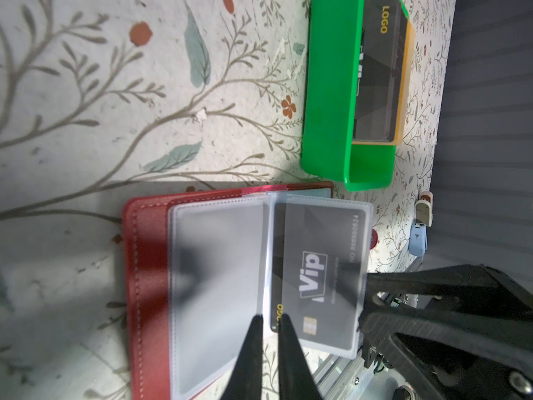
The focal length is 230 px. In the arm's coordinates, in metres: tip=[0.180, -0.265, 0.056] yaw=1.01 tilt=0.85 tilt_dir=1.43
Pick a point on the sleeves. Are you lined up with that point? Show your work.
Sleeves: pixel (217, 277)
Going straight down, the gripper lands at: (218, 296)
Offset right in the picture ≈ -0.001 m
Offset up in the picture ≈ 0.010 m
Picture right, in the arm's axes = (cos(yaw), sin(yaw)) = (cos(1.01), sin(1.01)) = (0.532, 0.847)
Picture up, in the arm's axes = (-sin(yaw), cos(yaw)) = (-0.847, 0.532)
Move = offset right × picture right + offset up × picture up = -0.001 × (0.532, 0.847) + 0.010 × (-0.847, 0.532) = (-0.009, 0.004) m
Goal = tip + move = (0.180, -0.265) + (-0.009, 0.004) = (0.171, -0.261) m
Distance to move = √((-0.009)² + 0.004²) = 0.010 m
Lined up (within 0.02 m)? 0.010 < 0.02, so yes
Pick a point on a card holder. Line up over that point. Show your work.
Card holder: pixel (147, 277)
Going straight down, the gripper lands at: (218, 296)
Offset right in the picture ≈ -0.033 m
Offset up in the picture ≈ 0.022 m
Picture right, in the arm's axes = (cos(yaw), sin(yaw)) = (cos(1.01), sin(1.01)) = (0.532, 0.847)
Picture up, in the arm's axes = (-sin(yaw), cos(yaw)) = (-0.847, 0.532)
Move = offset right × picture right + offset up × picture up = -0.033 × (0.532, 0.847) + 0.022 × (-0.847, 0.532) = (-0.036, -0.016) m
Goal = tip + move = (0.180, -0.265) + (-0.036, -0.016) = (0.144, -0.281) m
Distance to move = √((-0.036)² + (-0.016)²) = 0.039 m
Lined up before the move (within 0.02 m)? 0.039 ≥ 0.02, so no
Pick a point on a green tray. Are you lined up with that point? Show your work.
Green tray: pixel (327, 103)
Going straight down, the gripper lands at: (218, 296)
Offset right in the picture ≈ 0.073 m
Offset up in the picture ≈ 0.099 m
Picture right, in the arm's axes = (cos(yaw), sin(yaw)) = (cos(1.01), sin(1.01)) = (0.532, 0.847)
Picture up, in the arm's axes = (-sin(yaw), cos(yaw)) = (-0.847, 0.532)
Move = offset right × picture right + offset up × picture up = 0.073 × (0.532, 0.847) + 0.099 × (-0.847, 0.532) = (-0.045, 0.114) m
Goal = tip + move = (0.180, -0.265) + (-0.045, 0.114) = (0.135, -0.151) m
Distance to move = √((-0.045)² + 0.114²) = 0.123 m
Lined up (within 0.02 m)? 0.123 ≥ 0.02, so no
